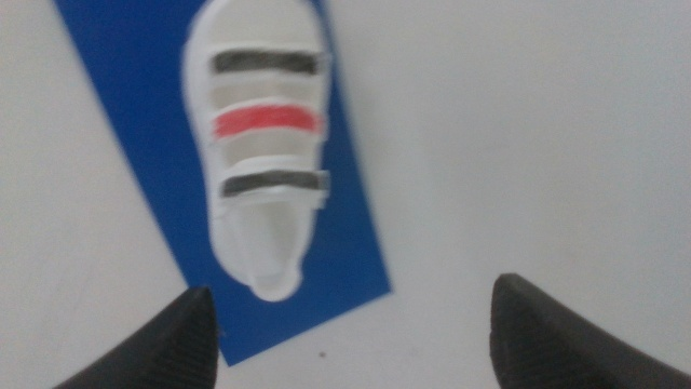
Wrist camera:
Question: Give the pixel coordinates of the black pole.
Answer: This image doesn't seem to have a black pole in it.

Question: does pixel (374, 82) sit closer to the lens than the mat at (129, 97) does
Answer: No.

Question: Locate the shoe and estimate the distance from the camera (millimeters).
Answer: (265, 136), 199 millimetres

